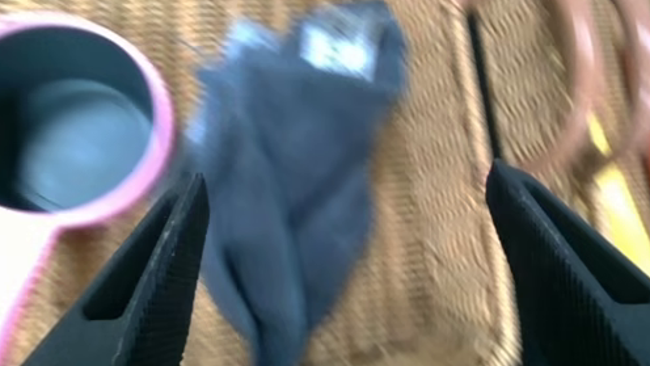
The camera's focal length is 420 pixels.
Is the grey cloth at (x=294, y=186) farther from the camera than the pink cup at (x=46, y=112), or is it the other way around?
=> I think the pink cup.
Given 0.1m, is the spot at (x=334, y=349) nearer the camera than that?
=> no
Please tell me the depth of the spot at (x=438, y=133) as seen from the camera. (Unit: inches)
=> Depth: 9.9in.
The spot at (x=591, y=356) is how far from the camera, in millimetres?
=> Close to 79mm.
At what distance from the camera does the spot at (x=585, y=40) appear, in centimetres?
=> 17.9cm from the camera.
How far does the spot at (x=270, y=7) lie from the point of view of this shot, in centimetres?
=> The spot at (x=270, y=7) sits about 27.5cm away.
